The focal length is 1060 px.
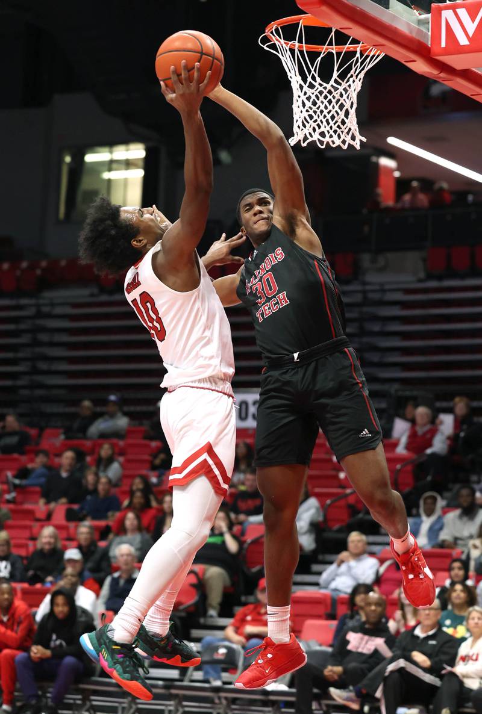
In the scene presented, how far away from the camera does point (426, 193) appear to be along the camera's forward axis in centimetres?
2327

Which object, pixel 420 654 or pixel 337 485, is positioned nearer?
pixel 420 654

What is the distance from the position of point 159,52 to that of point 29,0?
16806mm

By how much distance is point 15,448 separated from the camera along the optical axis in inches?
666

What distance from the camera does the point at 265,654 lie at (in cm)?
473

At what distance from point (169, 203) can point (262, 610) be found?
13135mm

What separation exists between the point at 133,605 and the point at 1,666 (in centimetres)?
652

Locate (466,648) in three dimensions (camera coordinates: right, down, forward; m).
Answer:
(1.84, 2.39, 8.64)

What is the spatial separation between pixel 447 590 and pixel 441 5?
591cm

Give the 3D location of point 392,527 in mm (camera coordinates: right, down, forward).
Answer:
(650, 732, 4531)

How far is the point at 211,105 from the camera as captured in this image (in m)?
19.7

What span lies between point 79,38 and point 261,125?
1737 cm

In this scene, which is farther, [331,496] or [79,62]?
[79,62]

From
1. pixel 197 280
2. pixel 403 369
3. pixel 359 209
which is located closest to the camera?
pixel 197 280

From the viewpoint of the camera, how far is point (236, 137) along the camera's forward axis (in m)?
21.3

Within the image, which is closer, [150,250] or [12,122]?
[150,250]

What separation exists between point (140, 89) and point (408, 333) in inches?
285

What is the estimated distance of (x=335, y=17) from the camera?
436cm

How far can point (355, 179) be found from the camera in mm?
22281

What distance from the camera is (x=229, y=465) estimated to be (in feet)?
14.3

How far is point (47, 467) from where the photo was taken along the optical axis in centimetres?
1548

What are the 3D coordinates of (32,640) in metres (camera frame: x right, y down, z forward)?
(-2.06, 2.79, 10.41)

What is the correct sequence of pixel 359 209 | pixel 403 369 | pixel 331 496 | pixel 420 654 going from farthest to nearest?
pixel 359 209 → pixel 403 369 → pixel 331 496 → pixel 420 654
